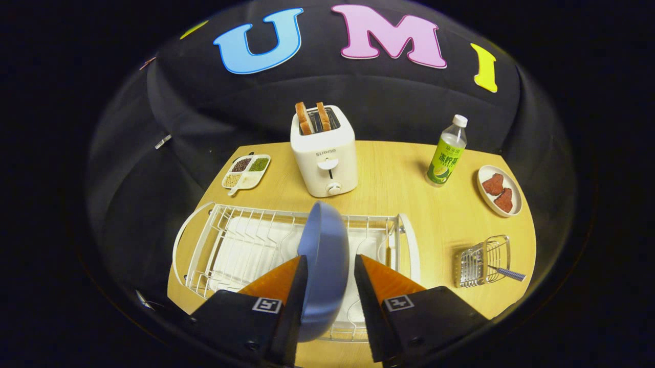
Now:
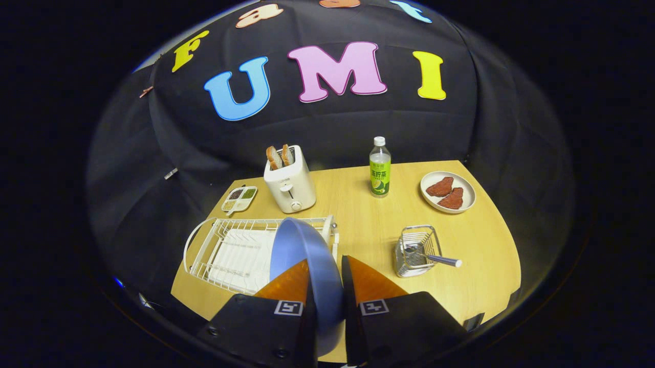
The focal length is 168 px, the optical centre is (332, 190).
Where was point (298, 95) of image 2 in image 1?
[340, 49]
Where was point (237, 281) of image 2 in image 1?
hidden
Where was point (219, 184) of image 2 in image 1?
[221, 152]
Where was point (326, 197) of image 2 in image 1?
[370, 178]
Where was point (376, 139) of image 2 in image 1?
[458, 117]
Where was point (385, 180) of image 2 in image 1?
[452, 168]
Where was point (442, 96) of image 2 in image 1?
[494, 89]
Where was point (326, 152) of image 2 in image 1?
[365, 119]
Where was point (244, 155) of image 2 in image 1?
[255, 115]
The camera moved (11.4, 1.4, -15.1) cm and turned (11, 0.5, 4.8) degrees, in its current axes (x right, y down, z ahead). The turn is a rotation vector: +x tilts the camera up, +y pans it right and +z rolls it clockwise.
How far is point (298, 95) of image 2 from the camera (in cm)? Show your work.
Match in image 1: (340, 49)
Lens distortion: too large to triangulate
Depth by eye ≈ 53.1 cm
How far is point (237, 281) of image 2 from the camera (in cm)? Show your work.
Match in image 1: hidden, so can't triangulate
Depth by eye ≈ 33.5 cm
